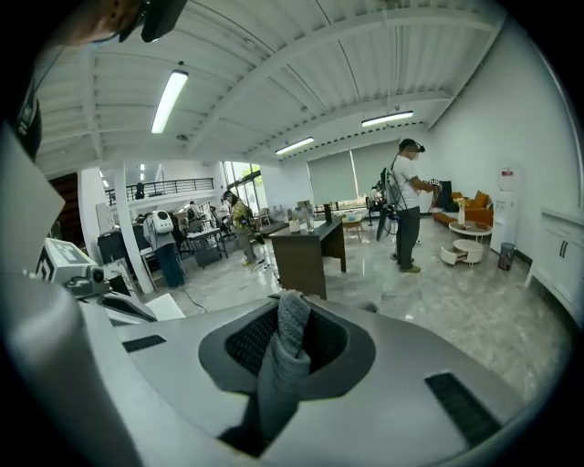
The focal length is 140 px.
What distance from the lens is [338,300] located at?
4.111 feet

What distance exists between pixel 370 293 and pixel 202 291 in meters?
2.306

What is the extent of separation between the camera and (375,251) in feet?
6.886

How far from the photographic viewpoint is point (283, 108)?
7.176 ft

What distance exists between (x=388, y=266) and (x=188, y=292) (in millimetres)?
3005

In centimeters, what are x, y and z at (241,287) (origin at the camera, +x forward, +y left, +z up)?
(182.4, 72.5, -82.3)

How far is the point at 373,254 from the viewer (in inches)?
78.43

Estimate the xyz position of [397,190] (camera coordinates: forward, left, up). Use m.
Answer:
(1.252, -1.146, 0.439)

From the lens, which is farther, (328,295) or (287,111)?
(287,111)

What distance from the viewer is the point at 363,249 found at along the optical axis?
2.296m

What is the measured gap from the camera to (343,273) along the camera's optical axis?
1720 mm

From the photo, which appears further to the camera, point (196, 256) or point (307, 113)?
point (196, 256)

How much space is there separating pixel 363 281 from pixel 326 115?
3.444 metres

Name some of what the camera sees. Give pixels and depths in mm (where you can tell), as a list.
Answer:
- dark wooden table [307,249]: 1064 mm
- cloth [285,351]

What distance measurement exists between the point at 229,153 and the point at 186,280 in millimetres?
3558

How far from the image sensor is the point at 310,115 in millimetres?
2581

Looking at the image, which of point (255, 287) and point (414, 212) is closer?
point (414, 212)

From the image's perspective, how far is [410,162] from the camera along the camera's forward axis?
1.111 m
